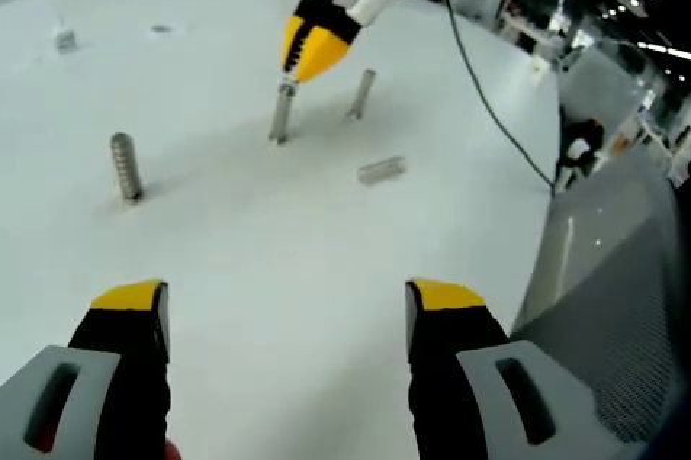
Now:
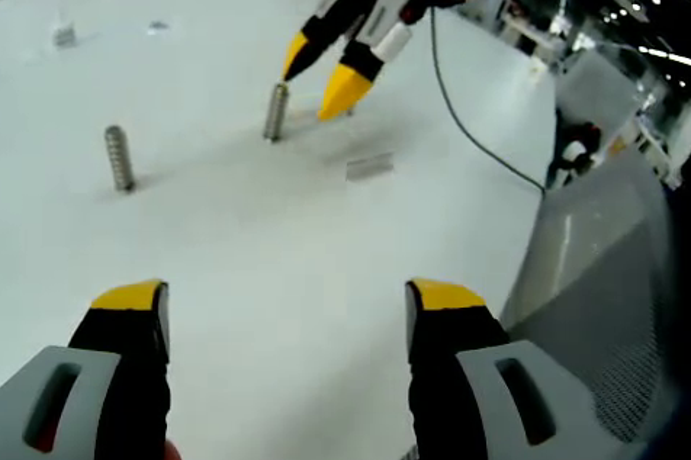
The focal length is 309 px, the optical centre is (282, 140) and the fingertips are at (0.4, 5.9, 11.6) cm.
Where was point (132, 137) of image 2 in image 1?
[139, 144]
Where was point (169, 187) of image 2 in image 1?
[176, 195]
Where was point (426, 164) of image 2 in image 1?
[433, 165]
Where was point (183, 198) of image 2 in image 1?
[191, 205]
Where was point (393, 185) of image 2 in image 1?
[401, 186]
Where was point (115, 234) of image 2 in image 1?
[122, 245]
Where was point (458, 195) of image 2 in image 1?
[466, 195]
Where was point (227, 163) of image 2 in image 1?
[233, 167]
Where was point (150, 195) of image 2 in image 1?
[157, 203]
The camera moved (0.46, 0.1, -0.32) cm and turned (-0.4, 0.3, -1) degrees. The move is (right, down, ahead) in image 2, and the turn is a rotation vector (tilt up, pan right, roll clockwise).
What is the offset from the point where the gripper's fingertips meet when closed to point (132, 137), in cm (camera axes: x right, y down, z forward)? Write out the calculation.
Same point in image 1: (139, 144)
Lens distortion: small
Corrected for the turn = (139, 144) rotated by (0.4, -0.3, 1) degrees = (137, 139)
Parallax in x = 137 − 132 = 5 px, too small to triangulate
Depth ≈ 26.3 cm
Right of the camera ≈ -13.9 cm
Down from the camera ≈ -0.3 cm
Offset = (right, down, depth) − fingertips = (-13.9, -0.3, 26.3) − (0.4, 5.9, 11.6) = (-14.3, -6.2, 14.7) cm
If I closed now, would that point be between the fingertips? no
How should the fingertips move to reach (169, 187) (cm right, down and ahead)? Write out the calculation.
Same point in image 1: (176, 195)
Lens distortion: small
Corrected for the turn = (176, 195) rotated by (0.4, -0.3, 1) degrees = (173, 191)
Parallax in x = 173 − 169 = 4 px, too small to triangulate
Depth ≈ 22.9 cm
Right of the camera ≈ -8.9 cm
Down from the camera ≈ 3.7 cm
Offset = (right, down, depth) − fingertips = (-8.9, 3.7, 22.9) − (0.4, 5.9, 11.6) = (-9.3, -2.2, 11.3) cm
If I closed now, would that point be between the fingertips? no
